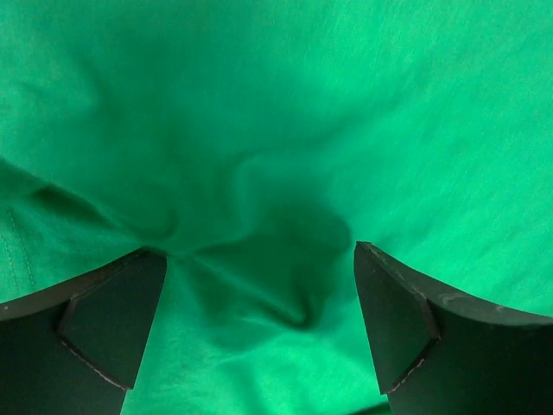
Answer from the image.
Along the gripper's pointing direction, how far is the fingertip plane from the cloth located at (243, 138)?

1.7 centimeters

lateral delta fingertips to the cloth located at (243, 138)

0.4 centimeters left

